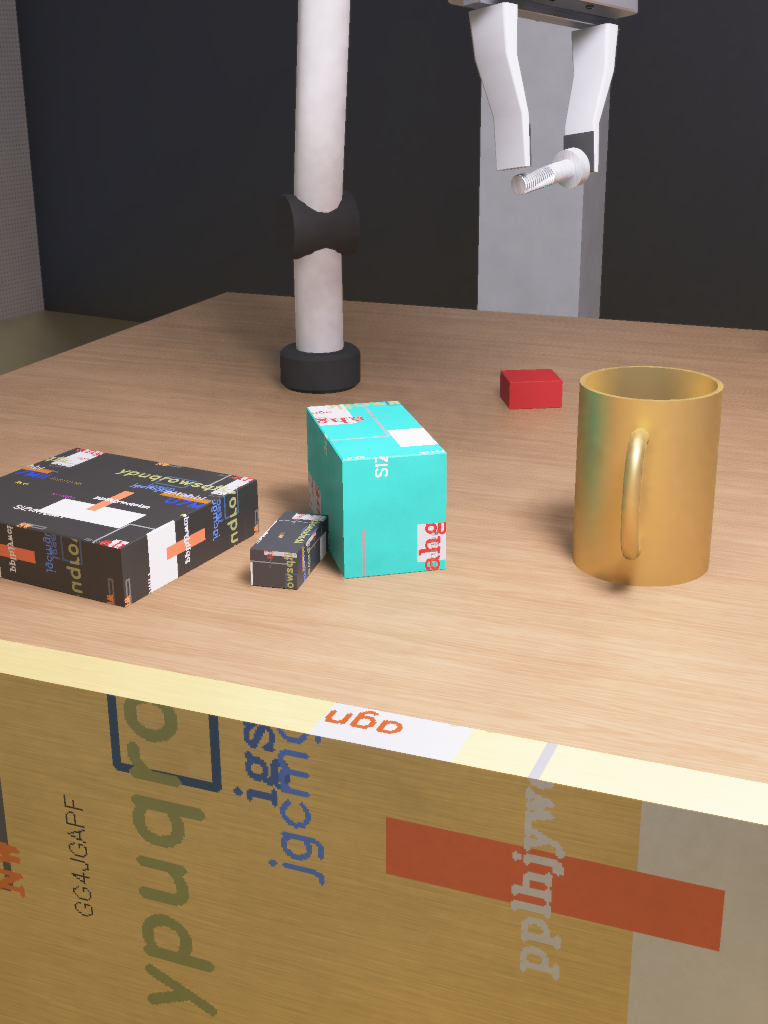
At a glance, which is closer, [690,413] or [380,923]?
[380,923]

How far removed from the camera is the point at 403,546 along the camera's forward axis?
80.3 centimetres

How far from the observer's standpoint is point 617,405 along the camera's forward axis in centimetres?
75.9

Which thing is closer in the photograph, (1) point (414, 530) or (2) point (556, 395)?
(1) point (414, 530)

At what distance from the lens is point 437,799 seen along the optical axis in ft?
1.223

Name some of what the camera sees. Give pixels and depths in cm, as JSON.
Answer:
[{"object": "box", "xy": [289, 550], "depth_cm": 78.0}, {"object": "block", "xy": [531, 389], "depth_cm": 114.9}]

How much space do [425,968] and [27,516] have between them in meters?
0.483

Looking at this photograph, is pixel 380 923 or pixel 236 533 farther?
pixel 236 533

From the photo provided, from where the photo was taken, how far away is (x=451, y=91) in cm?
372.2

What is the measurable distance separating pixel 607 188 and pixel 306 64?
261.1 cm

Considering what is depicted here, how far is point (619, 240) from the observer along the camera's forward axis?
3609mm

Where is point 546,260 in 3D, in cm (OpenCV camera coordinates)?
(26.6, -41.1, 219.2)

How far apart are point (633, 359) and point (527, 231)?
0.918m

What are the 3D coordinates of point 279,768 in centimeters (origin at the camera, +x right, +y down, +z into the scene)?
(-3.0, 7.5, 39.1)

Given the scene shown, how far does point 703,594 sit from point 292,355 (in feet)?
1.765

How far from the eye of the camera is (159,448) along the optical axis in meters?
1.055

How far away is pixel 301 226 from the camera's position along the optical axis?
1156 millimetres

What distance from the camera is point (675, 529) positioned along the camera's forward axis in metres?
0.778
